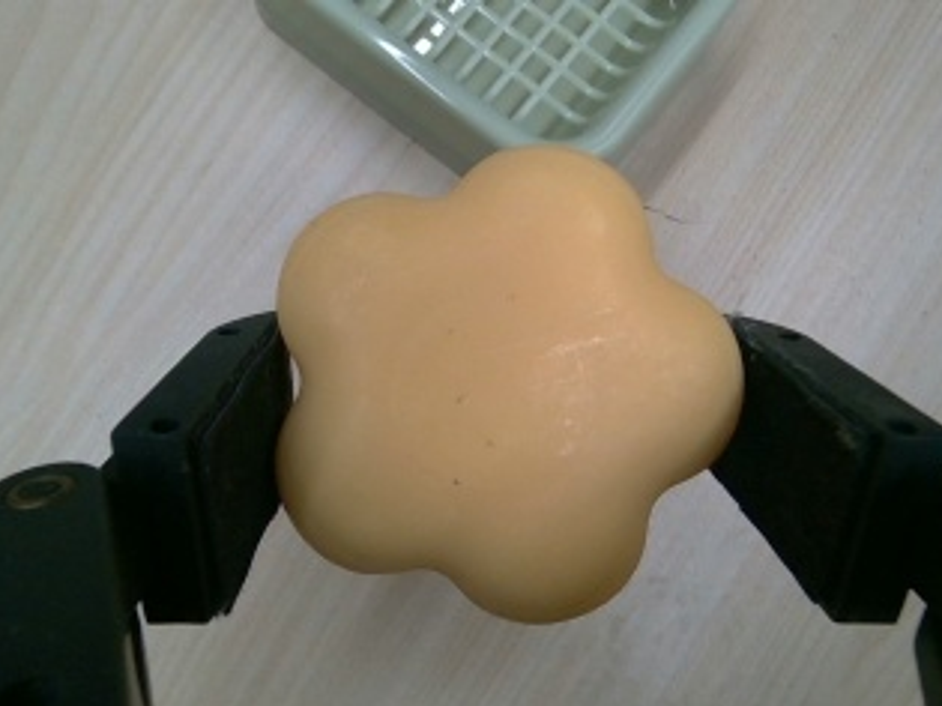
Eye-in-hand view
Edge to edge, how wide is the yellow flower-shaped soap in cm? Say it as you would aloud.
six centimetres

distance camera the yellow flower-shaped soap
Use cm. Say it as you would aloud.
eight centimetres

